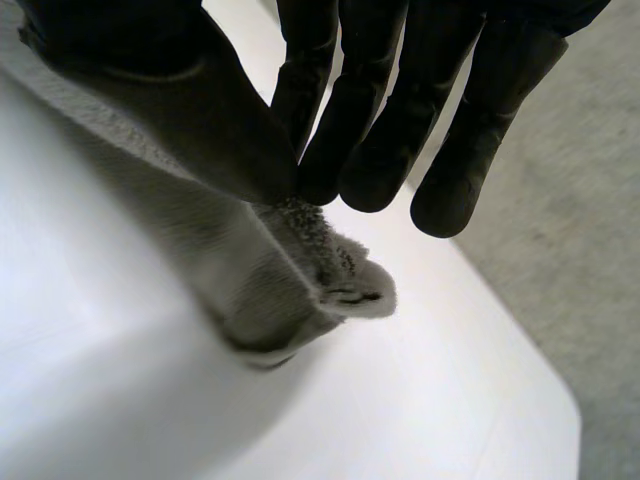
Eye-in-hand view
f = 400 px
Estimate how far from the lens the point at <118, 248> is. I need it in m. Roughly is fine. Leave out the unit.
0.26
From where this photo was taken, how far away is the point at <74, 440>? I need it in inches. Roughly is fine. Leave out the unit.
8
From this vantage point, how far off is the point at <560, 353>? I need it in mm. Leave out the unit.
584
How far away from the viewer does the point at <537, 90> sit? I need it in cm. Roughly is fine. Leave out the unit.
53
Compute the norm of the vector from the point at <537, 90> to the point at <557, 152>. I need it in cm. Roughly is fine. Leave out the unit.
9
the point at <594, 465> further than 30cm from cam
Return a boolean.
true
